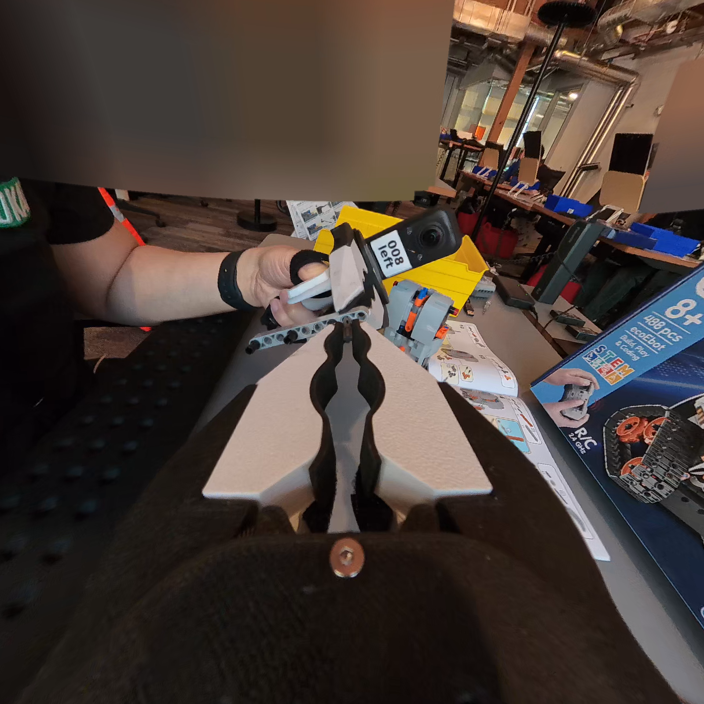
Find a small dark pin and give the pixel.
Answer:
(347, 332)

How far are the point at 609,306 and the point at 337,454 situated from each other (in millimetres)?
2689

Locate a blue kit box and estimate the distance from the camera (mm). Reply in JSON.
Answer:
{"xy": [628, 419], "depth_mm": 279}

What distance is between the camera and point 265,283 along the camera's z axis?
11.33 inches

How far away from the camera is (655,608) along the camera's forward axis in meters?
0.22

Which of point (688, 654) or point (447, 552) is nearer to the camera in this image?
point (447, 552)

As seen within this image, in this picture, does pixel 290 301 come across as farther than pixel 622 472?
No

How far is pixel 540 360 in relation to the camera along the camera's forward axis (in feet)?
1.59

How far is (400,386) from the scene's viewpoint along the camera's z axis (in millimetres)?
94

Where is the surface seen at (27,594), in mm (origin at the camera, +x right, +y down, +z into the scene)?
(-164, 123, 150)

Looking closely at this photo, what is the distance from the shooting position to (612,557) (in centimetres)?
24.7

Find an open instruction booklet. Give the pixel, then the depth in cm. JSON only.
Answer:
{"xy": [480, 369], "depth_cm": 39.9}

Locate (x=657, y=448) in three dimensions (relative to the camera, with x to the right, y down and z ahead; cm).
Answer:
(26.2, 8.3, 25.3)

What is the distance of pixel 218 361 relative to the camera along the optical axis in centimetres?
31.3

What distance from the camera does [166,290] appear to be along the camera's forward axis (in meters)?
0.33

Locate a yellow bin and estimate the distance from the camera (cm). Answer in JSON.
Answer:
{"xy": [438, 274], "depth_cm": 49.6}

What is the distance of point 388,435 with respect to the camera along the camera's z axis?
0.08m

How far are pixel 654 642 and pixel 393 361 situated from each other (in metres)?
0.29

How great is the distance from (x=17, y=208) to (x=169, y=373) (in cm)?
15.3

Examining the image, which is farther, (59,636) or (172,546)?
(59,636)

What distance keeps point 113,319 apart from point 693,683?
0.60 meters
